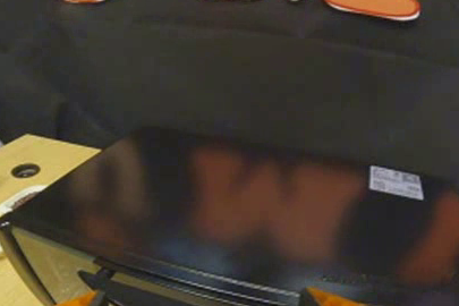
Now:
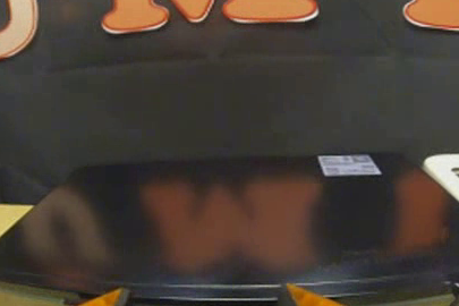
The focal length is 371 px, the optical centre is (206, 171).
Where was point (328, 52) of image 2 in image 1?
[418, 56]
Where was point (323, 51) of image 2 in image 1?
[414, 54]
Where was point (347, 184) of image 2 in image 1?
[387, 201]
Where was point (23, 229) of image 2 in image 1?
[69, 179]
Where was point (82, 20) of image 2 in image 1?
out of view
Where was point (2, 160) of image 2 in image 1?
[70, 98]
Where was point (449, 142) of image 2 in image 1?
out of view
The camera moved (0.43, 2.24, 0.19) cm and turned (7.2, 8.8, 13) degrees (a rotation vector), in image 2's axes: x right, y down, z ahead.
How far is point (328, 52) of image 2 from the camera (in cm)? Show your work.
In image 1: (418, 56)
Lens distortion: too large to triangulate
Estimated depth ≈ 49.3 cm
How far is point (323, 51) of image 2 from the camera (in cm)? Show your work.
In image 1: (414, 54)
Lens distortion: too large to triangulate
Estimated depth ≈ 49.3 cm
